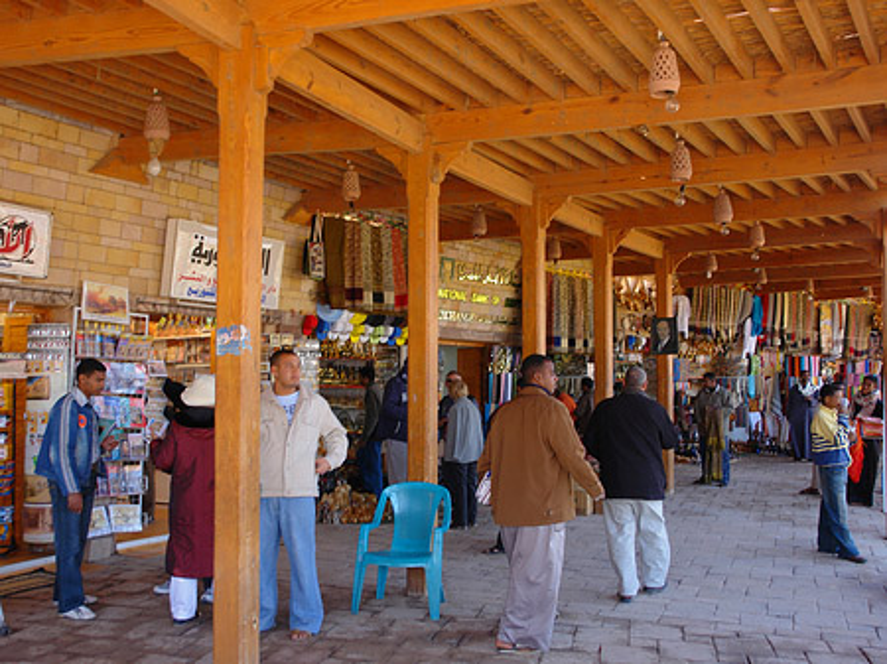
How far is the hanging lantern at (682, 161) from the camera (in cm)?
736.7
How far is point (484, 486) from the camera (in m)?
6.09
